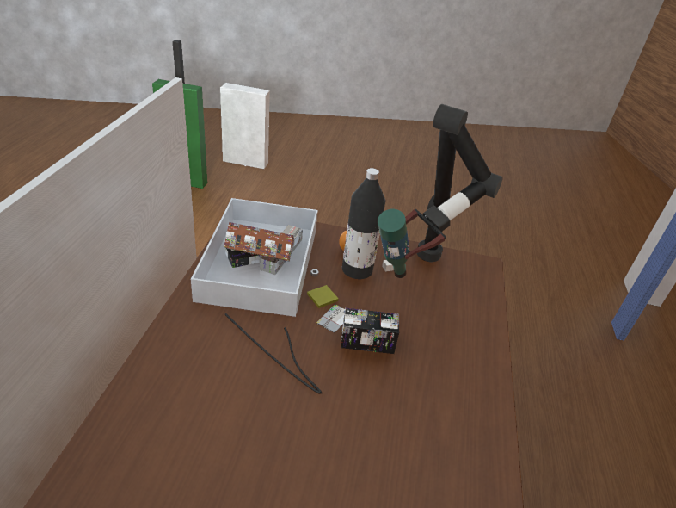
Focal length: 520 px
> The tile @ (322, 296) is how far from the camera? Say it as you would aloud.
one hundred thirty-six centimetres
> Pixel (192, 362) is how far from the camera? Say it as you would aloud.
one hundred sixteen centimetres
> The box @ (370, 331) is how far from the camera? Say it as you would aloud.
one hundred twenty centimetres
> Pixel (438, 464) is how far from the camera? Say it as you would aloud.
one hundred two centimetres
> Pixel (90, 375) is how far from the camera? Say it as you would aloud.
one hundred thirty centimetres
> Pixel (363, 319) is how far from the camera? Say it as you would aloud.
one hundred twenty-one centimetres
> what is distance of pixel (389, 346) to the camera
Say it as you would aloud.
one hundred twenty-two centimetres
